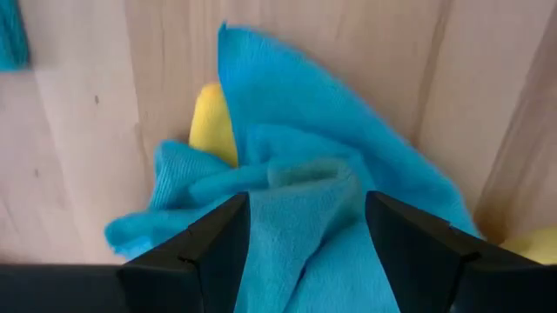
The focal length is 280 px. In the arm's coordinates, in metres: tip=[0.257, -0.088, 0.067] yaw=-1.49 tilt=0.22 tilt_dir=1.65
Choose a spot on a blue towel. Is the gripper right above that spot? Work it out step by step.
Blue towel: at (322, 152)
Spot straight below the gripper: (317, 169)
Gap right in the picture ≈ 0.001 m
Gap up in the picture ≈ 0.004 m
Picture right, in the arm's axes = (cos(yaw), sin(yaw)) = (cos(-1.49), sin(-1.49)) = (0.081, -0.997)
Picture up, in the arm's axes = (-sin(yaw), cos(yaw)) = (0.997, 0.081)
Move = gap right · picture right + gap up · picture up = 0.001 · (0.081, -0.997) + 0.004 · (0.997, 0.081) = (0.004, -0.001) m
Goal = tip + move = (0.257, -0.088) + (0.004, -0.001) = (0.261, -0.089) m
Distance to move = √(0.004² + (-0.001)²) = 0.004 m
Lined up (within 0.02 m)? 0.004 < 0.02, so yes
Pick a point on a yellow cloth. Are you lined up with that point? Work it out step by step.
Yellow cloth: at (211, 137)
Spot straight below the gripper: (317, 169)
Gap right in the picture ≈ -0.070 m
Gap up in the picture ≈ 0.006 m
Picture right, in the arm's axes = (cos(yaw), sin(yaw)) = (cos(-1.49), sin(-1.49)) = (0.081, -0.997)
Picture up, in the arm's axes = (-sin(yaw), cos(yaw)) = (0.997, 0.081)
Move = gap right · picture right + gap up · picture up = -0.070 · (0.081, -0.997) + 0.006 · (0.997, 0.081) = (0.000, 0.070) m
Goal = tip + move = (0.257, -0.088) + (0.000, 0.070) = (0.257, -0.018) m
Distance to move = √(0.000² + 0.070²) = 0.070 m
Lined up (within 0.02 m)? 0.070 ≥ 0.02, so no
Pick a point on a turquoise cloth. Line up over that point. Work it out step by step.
Turquoise cloth: at (16, 46)
Spot straight below the gripper: (317, 169)
Gap right in the picture ≈ -0.228 m
Gap up in the picture ≈ 0.064 m
Picture right, in the arm's axes = (cos(yaw), sin(yaw)) = (cos(-1.49), sin(-1.49)) = (0.081, -0.997)
Picture up, in the arm's axes = (-sin(yaw), cos(yaw)) = (0.997, 0.081)
Move = gap right · picture right + gap up · picture up = -0.228 · (0.081, -0.997) + 0.064 · (0.997, 0.081) = (0.045, 0.233) m
Goal = tip + move = (0.257, -0.088) + (0.045, 0.233) = (0.302, 0.145) m
Distance to move = √(0.045² + 0.233²) = 0.237 m
Lined up before the move (within 0.02 m)? 0.237 ≥ 0.02, so no
